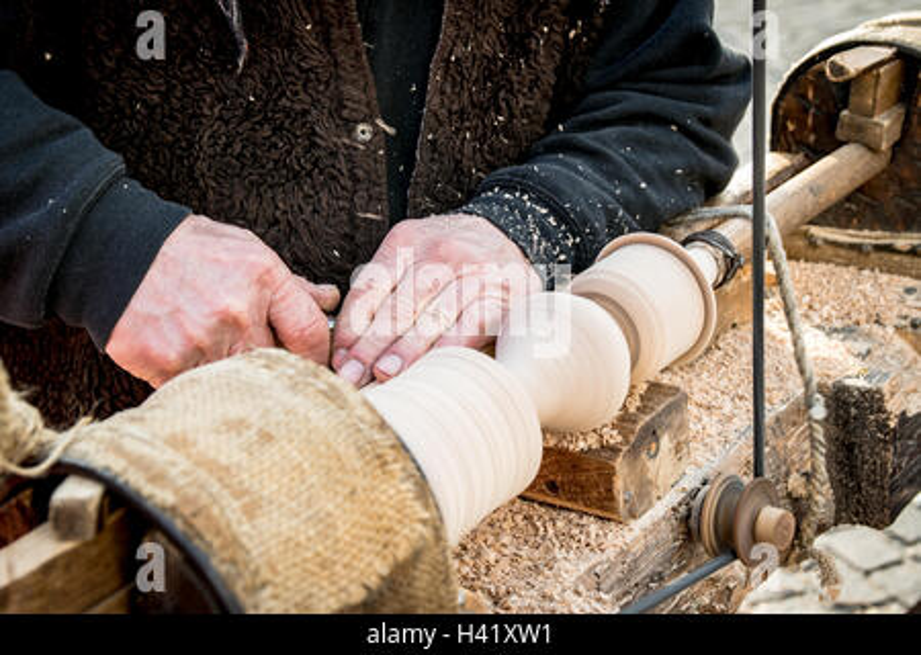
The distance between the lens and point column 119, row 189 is 34 in.
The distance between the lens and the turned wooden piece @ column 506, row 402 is 29 in.
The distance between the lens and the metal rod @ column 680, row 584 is 31 in.
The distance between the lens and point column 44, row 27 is 35 in.
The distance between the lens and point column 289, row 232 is 39 in.
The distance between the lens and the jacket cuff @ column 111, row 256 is 33 in.
